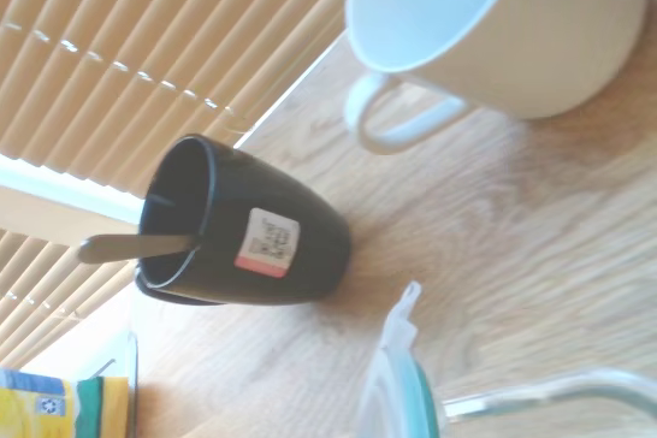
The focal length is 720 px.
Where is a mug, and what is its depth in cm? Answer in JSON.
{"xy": [270, 242], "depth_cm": 36.3}
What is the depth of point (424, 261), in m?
0.359
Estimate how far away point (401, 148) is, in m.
0.322
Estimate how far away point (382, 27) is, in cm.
31.3
